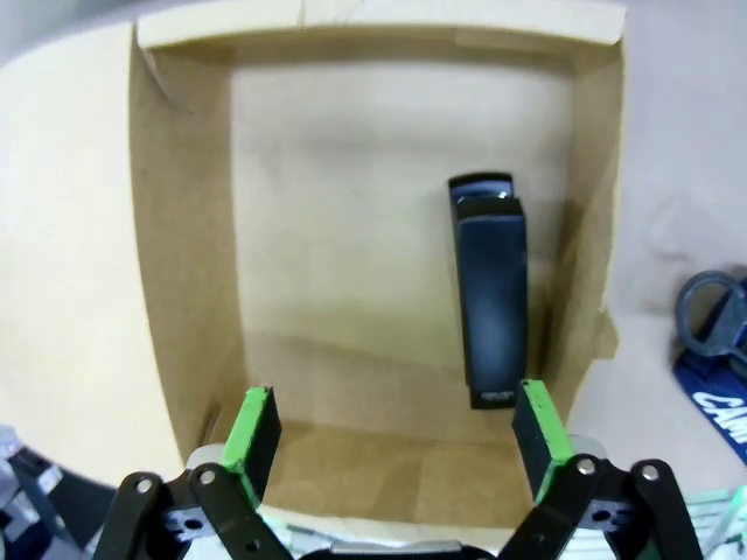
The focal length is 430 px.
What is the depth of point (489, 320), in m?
0.181
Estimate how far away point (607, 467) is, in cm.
9.8
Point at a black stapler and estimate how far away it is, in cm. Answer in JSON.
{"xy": [488, 221], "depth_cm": 15.6}
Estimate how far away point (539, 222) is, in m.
0.209
